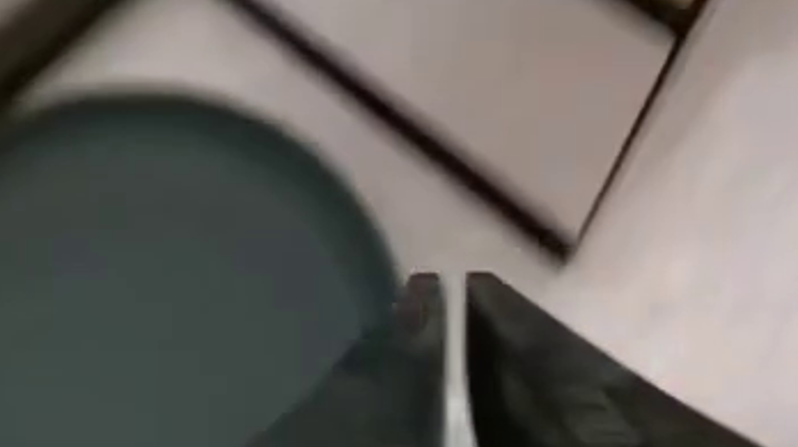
- What's the left-right separation from the fingertips to the dark grey plate at 74,303?
- 5 inches left.
- 9 inches forward along the gripper axis — would that still leave it short of the dark grey plate at 74,303? Answer yes or no.
- No.
